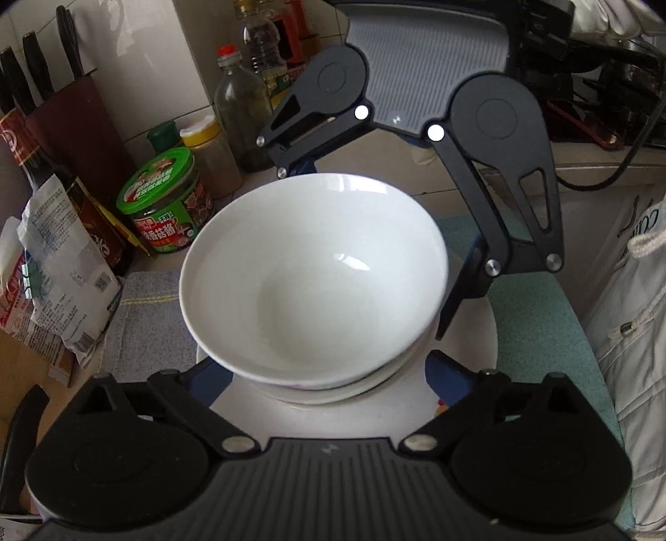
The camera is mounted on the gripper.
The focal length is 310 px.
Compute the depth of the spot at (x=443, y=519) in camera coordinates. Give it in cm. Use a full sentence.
The camera sees the spot at (x=443, y=519) at a depth of 3.7 centimeters.

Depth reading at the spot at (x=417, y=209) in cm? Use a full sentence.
The z-distance from the camera to the spot at (x=417, y=209) is 12.6 centimeters.

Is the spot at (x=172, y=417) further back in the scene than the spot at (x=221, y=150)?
nope

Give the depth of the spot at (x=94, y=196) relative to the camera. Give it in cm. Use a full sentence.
The distance from the camera to the spot at (x=94, y=196) is 27.6 centimeters.

